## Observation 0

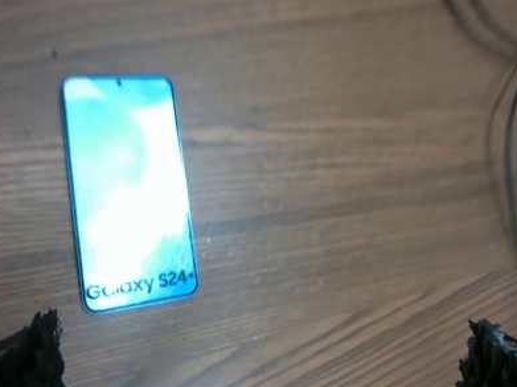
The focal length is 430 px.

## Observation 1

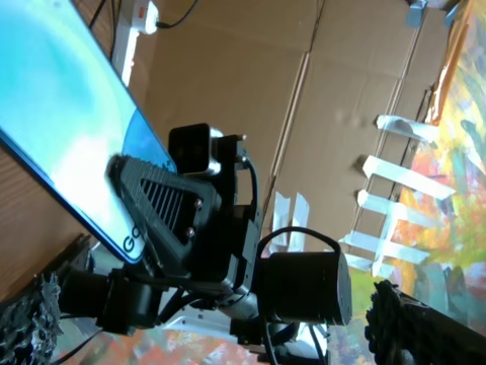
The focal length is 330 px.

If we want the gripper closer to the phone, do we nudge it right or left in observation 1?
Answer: Left.
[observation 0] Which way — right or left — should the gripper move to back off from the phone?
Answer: Right.
